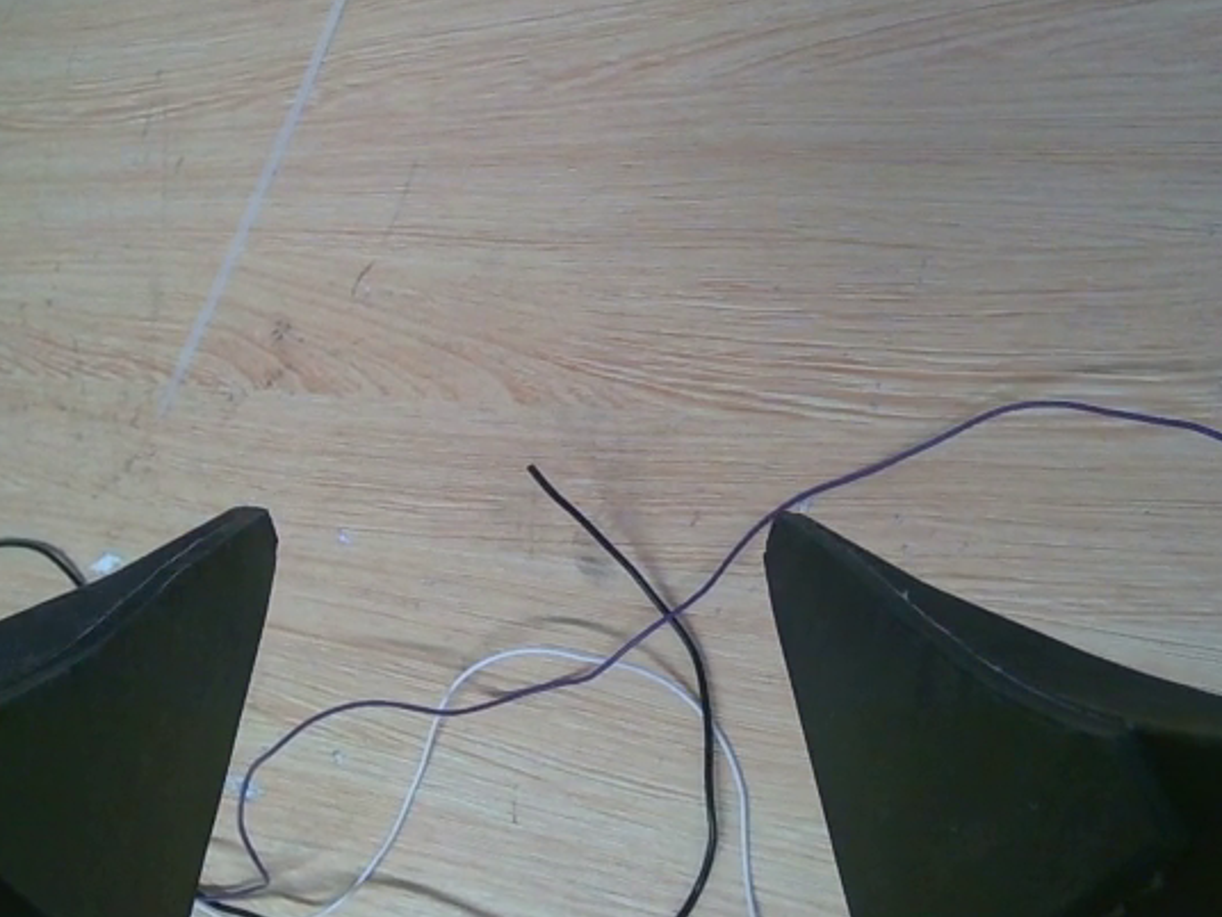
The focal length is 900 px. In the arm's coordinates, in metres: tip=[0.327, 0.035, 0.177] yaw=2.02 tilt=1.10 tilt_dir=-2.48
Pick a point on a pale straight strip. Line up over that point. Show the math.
Pale straight strip: pixel (213, 299)
Spot straight below the gripper: (717, 559)
Gap right in the picture ≈ -0.214 m
Gap up in the picture ≈ 0.112 m
Picture right, in the arm's axes = (cos(yaw), sin(yaw)) = (cos(2.02), sin(2.02)) = (-0.434, 0.901)
Picture up, in the arm's axes = (-sin(yaw), cos(yaw)) = (-0.901, -0.434)
Move = gap right × picture right + gap up × picture up = -0.214 × (-0.434, 0.901) + 0.112 × (-0.901, -0.434) = (-0.008, -0.241) m
Target = tip + move = (0.327, 0.035) + (-0.008, -0.241) = (0.319, -0.206) m
Distance to move = √((-0.008)² + (-0.241)²) = 0.241 m
Lined up before moving (within 0.02 m)? 0.241 ≥ 0.02, so no
